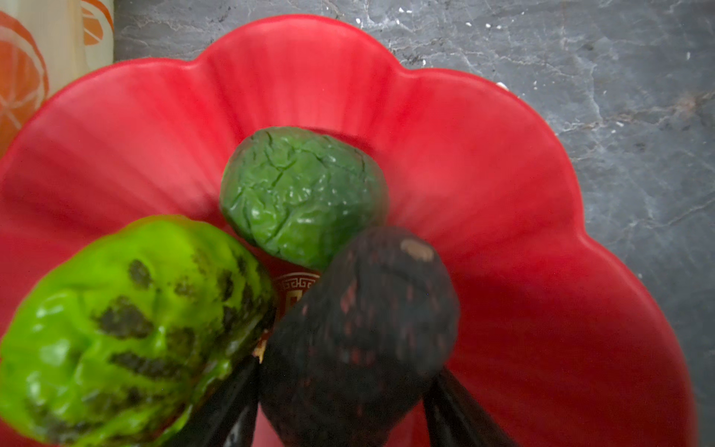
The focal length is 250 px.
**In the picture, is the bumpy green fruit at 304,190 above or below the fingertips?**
The bumpy green fruit at 304,190 appears above the fingertips in the picture.

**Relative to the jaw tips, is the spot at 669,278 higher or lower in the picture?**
In the picture, the spot at 669,278 appears higher than the jaw tips.

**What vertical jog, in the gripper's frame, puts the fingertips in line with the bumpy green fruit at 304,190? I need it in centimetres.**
You'd move 5.7 cm up.

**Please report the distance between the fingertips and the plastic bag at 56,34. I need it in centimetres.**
Distance is 19.3 cm.

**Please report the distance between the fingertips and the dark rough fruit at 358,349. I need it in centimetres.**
Distance is 3.3 cm.

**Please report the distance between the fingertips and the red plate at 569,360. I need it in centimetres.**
Distance is 9.3 cm.

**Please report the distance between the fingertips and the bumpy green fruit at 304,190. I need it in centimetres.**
Distance is 6.3 cm.

